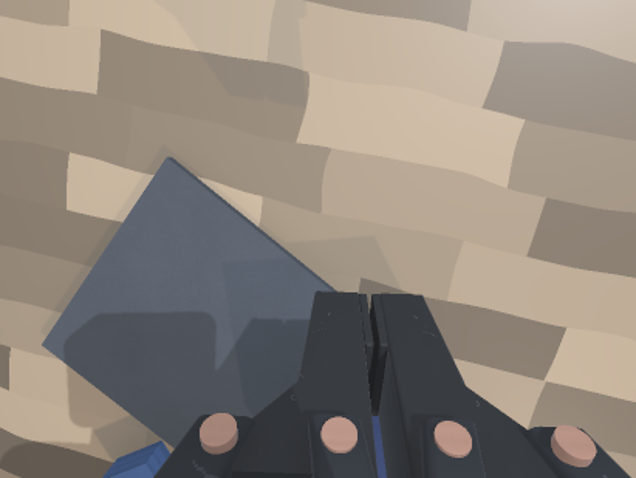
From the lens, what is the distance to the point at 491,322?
133 millimetres

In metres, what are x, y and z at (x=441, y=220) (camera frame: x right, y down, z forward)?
(0.041, -0.006, 0.127)

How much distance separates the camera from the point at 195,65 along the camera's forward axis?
126 mm

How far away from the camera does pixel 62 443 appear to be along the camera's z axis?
0.560 feet

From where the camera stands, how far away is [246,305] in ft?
0.458

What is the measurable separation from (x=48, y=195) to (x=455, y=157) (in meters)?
0.145

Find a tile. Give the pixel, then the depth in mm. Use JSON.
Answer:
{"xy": [188, 310], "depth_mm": 143}

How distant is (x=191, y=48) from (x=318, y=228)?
7.2 centimetres

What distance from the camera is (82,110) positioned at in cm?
13.4

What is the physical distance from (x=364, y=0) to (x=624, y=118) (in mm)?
84

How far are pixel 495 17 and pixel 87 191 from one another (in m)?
0.146

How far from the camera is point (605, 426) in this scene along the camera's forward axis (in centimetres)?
13.6

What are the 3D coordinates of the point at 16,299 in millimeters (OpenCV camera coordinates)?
(-120, 24, 156)

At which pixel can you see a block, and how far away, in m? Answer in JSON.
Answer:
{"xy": [133, 475], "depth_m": 0.154}

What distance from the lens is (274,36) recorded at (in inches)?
4.74

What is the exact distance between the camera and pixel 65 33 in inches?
5.07
